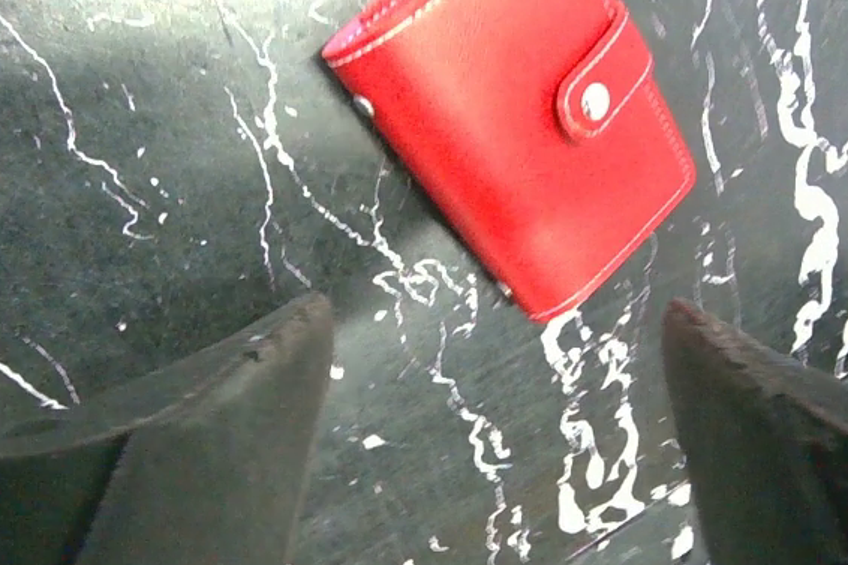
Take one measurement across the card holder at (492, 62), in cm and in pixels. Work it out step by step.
Physical span ≈ 7.7 cm
Edges: (425, 190), (635, 27)
Span in pixels = √((635 − 425)² + (190 − 27)²) = 266 px
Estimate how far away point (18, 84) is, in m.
0.14
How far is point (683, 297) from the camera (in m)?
0.26
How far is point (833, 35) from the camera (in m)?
0.26
